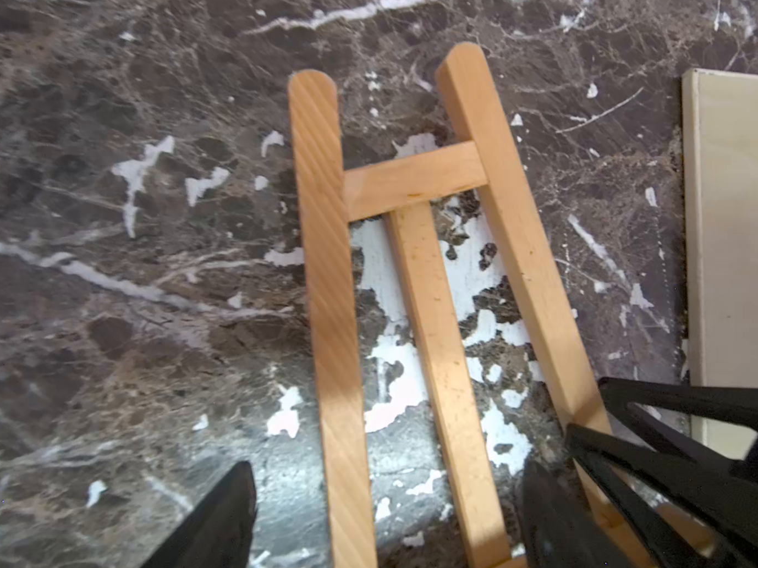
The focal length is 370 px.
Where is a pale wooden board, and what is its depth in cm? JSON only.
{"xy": [312, 90], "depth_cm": 14.3}
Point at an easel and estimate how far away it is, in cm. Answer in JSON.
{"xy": [393, 186], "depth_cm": 15.2}
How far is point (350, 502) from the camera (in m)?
0.154
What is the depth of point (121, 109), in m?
0.158
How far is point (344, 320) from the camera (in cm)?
14.9
